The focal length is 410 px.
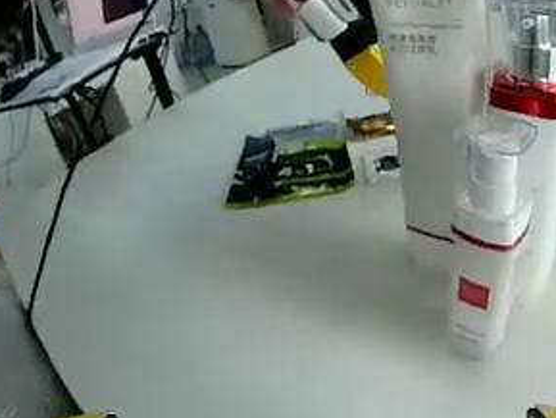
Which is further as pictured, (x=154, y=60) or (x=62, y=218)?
(x=154, y=60)

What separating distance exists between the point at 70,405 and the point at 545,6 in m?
0.346

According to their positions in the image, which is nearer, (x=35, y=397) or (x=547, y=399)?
(x=547, y=399)

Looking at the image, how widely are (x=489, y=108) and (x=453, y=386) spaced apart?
13.4cm

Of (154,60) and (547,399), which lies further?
(154,60)

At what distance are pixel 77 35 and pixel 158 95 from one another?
0.855ft

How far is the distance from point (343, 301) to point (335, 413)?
75 millimetres

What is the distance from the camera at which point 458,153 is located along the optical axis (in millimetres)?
135

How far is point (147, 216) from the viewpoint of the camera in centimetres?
39.1

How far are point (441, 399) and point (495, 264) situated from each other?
7.8 centimetres

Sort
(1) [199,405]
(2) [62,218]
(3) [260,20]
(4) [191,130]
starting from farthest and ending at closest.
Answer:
(3) [260,20], (4) [191,130], (2) [62,218], (1) [199,405]

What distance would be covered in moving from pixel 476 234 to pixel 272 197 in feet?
0.760

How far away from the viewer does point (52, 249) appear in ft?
1.297

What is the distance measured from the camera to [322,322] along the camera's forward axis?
0.232 m

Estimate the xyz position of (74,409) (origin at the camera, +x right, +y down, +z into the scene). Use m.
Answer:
(-0.143, 0.132, 0.229)

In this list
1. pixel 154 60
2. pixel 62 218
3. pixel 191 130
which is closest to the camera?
pixel 62 218

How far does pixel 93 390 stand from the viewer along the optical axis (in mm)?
229

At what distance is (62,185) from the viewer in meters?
0.540

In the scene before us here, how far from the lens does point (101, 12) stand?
0.748 m

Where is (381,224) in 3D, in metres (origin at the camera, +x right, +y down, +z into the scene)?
(0.076, 0.011, 0.292)

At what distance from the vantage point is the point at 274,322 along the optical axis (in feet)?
0.794

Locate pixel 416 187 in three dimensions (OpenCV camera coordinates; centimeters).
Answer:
(7.4, -1.2, 21.0)

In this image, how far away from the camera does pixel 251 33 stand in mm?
3582
